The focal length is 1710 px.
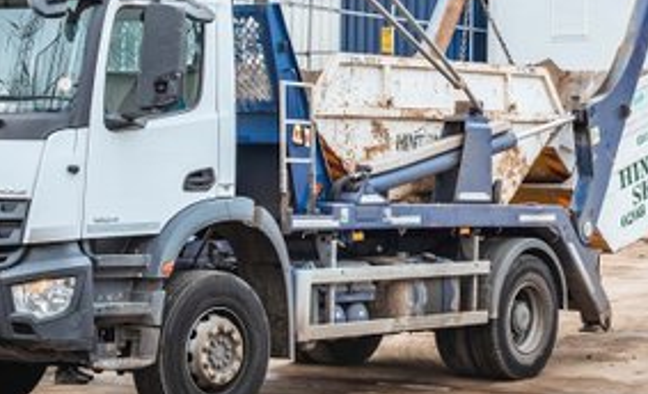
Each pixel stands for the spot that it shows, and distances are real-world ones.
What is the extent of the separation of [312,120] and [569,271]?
3.60 m

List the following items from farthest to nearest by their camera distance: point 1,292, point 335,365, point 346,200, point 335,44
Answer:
point 335,44
point 335,365
point 346,200
point 1,292

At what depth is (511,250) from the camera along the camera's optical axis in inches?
544

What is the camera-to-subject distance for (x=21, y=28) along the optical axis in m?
10.7

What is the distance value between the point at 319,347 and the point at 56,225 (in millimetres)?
5088

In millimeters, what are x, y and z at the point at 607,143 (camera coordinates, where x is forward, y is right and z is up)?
(14937, 2506, 471)

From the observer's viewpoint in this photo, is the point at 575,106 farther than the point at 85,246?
Yes

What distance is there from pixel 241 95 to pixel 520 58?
24.4 metres

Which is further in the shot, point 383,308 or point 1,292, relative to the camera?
point 383,308

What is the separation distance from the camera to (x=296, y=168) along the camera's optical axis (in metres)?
11.8

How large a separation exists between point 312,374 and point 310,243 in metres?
2.31

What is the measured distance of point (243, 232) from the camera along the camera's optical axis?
11504 mm

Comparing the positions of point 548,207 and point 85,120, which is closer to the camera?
point 85,120

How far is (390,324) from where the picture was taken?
41.6ft

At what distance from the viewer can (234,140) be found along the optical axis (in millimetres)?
11360

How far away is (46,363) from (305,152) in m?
2.33

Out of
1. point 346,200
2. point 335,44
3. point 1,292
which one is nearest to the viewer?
point 1,292

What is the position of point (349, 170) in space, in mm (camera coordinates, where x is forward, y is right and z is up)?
(12547, 185, 193)

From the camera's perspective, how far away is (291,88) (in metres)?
11.7

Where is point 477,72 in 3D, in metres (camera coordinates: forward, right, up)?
(13.79, 1.24, 1.01)

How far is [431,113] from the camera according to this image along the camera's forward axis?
1330 centimetres

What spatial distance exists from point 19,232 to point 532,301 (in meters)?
5.36

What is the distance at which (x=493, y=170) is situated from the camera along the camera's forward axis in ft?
45.5
